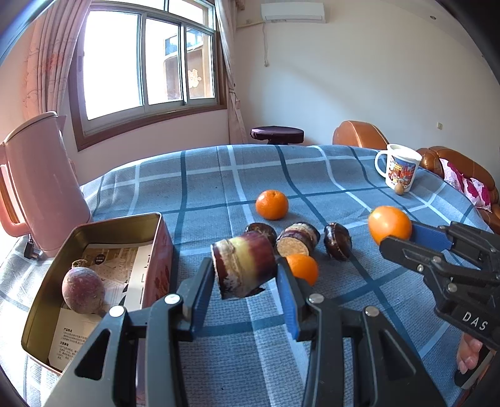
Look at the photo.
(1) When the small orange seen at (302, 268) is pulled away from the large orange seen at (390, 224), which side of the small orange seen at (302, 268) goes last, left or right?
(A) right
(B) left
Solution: (A)
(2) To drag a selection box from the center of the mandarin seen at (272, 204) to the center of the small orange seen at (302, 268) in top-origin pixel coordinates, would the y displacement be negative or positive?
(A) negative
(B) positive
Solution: (B)
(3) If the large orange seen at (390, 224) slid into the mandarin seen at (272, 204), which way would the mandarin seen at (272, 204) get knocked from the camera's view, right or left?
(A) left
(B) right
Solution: (A)
